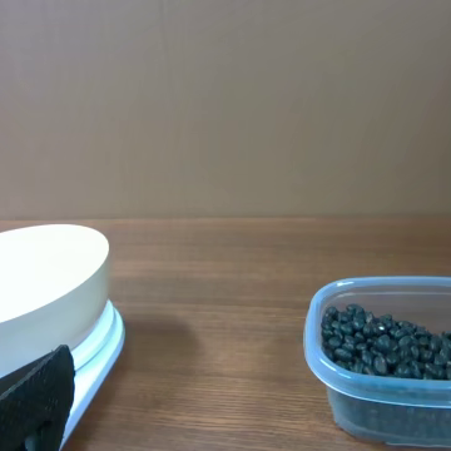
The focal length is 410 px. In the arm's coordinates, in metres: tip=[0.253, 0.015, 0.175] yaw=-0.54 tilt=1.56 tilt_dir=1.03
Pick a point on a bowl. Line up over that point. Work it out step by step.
Bowl: at (393, 411)
Spot straight below the gripper: below the image
Gap right in the image: about 0.065 m
Gap up in the image: about 0.103 m
Image right, in the arm's axes = (cos(yaw), sin(yaw)) = (cos(-0.54), sin(-0.54)) = (0.858, -0.514)
Image up, in the arm's axes = (-sin(yaw), cos(yaw)) = (0.514, 0.858)
Move = gap right * image right + gap up * image up = 0.065 * (0.858, -0.514) + 0.103 * (0.514, 0.858) = (0.109, 0.055) m
Goal = tip + move = (0.253, 0.015) + (0.109, 0.055) = (0.362, 0.070) m
Distance to move = sqrt(0.109^2 + 0.055^2) = 0.122 m
Already lined up (within 0.02 m)? 0.122 >= 0.02, so no
